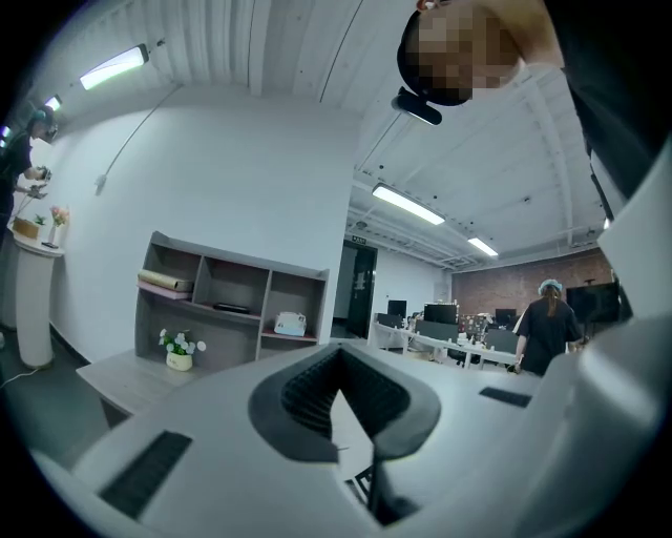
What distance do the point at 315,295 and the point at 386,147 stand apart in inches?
70.94

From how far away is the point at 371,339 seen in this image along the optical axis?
3.548 metres

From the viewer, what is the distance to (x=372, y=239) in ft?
11.859

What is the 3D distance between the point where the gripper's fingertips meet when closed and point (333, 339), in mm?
3668

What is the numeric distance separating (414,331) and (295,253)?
2.582 metres

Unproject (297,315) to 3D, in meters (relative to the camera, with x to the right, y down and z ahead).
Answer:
(-0.178, 0.214, 0.681)

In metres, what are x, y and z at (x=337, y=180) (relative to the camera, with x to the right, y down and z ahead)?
(0.002, -0.572, 0.947)

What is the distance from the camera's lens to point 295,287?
0.762 meters

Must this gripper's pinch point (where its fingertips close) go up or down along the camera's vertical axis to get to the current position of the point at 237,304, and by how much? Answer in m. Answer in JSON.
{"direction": "down", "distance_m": 0.115}

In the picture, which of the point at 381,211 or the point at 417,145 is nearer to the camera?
the point at 417,145

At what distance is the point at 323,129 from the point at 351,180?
50.7 centimetres

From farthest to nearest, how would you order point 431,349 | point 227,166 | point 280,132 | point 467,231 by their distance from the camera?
point 467,231 → point 431,349 → point 280,132 → point 227,166

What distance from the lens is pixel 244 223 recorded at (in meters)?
0.716

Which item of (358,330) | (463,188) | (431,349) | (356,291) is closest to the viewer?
(463,188)

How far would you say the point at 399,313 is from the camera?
9.984 feet

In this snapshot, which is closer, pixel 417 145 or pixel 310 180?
pixel 310 180

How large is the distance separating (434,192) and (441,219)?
1.557 ft

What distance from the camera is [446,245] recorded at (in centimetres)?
351.1

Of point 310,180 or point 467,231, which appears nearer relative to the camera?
point 310,180

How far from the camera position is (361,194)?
7.661 ft

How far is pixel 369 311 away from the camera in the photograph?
12.155ft

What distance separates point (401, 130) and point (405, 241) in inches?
113.43

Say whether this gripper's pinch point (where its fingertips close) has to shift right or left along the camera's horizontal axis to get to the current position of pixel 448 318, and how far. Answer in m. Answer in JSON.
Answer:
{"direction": "right", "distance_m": 1.593}

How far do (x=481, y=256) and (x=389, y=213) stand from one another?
135.07 inches

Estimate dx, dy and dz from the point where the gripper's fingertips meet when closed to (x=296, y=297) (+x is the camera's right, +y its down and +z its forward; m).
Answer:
(-0.209, 0.093, 0.647)

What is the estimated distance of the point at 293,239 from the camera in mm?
796

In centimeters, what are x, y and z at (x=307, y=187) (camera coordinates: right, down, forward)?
(-17.8, -47.6, 86.3)
